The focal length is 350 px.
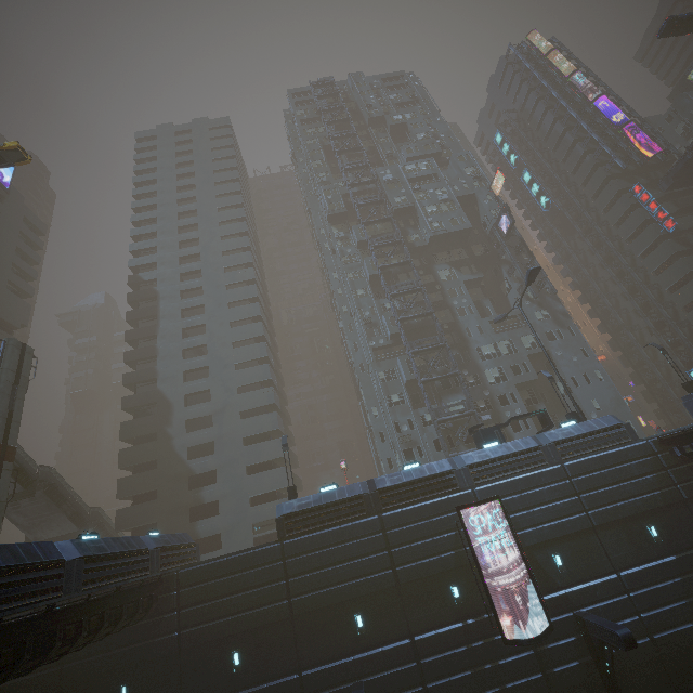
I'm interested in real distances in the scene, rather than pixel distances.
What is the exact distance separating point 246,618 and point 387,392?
24706mm

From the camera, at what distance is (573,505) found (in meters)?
20.8

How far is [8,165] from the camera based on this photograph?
2861cm

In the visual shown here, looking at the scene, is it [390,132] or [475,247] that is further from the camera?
[390,132]

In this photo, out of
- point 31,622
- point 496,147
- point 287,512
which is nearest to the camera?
point 31,622

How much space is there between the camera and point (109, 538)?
1650 cm

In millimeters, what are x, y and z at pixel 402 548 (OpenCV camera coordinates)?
(3214, 11638, 19969)

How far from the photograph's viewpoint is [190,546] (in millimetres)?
23156

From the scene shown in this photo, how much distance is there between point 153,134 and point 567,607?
82032 mm

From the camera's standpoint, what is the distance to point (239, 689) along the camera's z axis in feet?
58.1

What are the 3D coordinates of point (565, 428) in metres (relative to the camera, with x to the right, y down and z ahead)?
(15.00, 5.59, 23.70)

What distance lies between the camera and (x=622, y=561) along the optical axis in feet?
64.3

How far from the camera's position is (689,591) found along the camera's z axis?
18734mm

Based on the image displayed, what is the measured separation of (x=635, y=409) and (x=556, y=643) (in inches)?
2400

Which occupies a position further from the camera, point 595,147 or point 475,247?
point 595,147

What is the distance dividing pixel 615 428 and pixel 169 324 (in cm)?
4615

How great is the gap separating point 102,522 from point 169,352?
18.5 meters

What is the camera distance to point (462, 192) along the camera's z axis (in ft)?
161

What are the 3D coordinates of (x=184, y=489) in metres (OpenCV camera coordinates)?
(-16.38, 14.52, 35.06)

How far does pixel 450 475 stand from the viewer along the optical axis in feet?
72.3

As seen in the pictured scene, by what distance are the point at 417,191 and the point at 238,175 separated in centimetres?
2901

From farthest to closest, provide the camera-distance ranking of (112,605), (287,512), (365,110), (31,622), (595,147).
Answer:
(365,110), (595,147), (287,512), (112,605), (31,622)

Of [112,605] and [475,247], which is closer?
[112,605]
